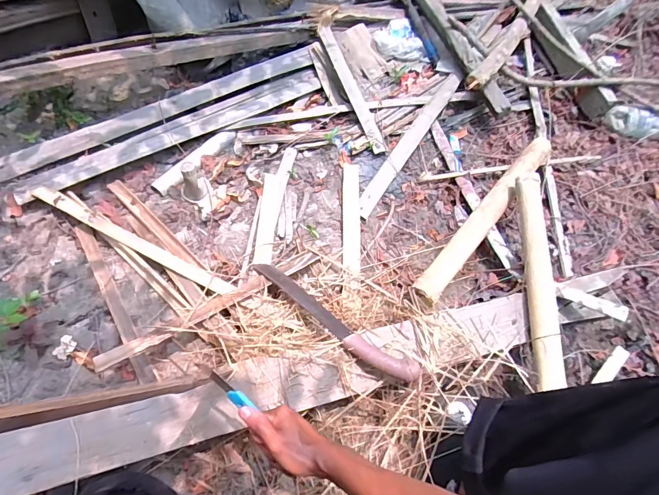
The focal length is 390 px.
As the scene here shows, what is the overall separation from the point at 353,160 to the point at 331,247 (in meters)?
0.276

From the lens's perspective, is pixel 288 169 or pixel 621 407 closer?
pixel 621 407

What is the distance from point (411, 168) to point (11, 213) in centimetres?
101.9

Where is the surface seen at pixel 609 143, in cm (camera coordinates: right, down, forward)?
(84.4, -31.5, 116.4)

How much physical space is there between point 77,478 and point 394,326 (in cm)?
54.5

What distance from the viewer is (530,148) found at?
3.339 ft

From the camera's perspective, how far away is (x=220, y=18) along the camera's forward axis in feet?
4.185

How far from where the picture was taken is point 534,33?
1.333 m

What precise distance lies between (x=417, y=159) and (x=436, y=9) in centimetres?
56.2

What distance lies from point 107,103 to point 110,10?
31.8cm

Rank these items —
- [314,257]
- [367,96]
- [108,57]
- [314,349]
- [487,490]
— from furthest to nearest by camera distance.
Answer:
1. [367,96]
2. [108,57]
3. [314,257]
4. [314,349]
5. [487,490]

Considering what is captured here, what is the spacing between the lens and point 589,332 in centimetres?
82.7

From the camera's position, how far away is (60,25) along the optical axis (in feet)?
3.831

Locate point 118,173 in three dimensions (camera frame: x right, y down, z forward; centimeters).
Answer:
(-56.3, -19.8, 103.2)

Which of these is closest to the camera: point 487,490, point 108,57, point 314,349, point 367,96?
point 487,490

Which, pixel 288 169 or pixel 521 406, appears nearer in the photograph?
pixel 521 406

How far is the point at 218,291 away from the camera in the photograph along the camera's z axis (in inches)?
31.68

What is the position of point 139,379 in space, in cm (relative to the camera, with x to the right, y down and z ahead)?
(-36.8, 25.5, 74.9)

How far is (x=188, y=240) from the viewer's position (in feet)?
3.073

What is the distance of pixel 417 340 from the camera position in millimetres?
699

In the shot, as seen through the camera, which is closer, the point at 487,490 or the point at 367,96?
the point at 487,490

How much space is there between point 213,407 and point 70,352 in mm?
387

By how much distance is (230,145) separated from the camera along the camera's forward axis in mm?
1086
